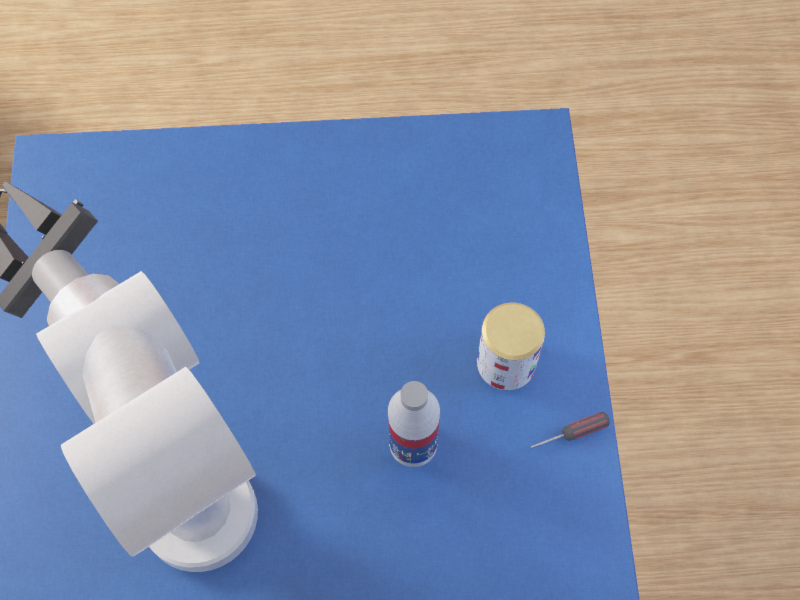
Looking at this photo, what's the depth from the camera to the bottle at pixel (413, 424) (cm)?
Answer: I'd estimate 123 cm.
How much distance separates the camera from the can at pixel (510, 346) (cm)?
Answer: Somewhere near 130 cm.
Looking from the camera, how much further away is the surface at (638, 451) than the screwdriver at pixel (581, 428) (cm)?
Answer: The surface at (638, 451) sits 93 cm further back.
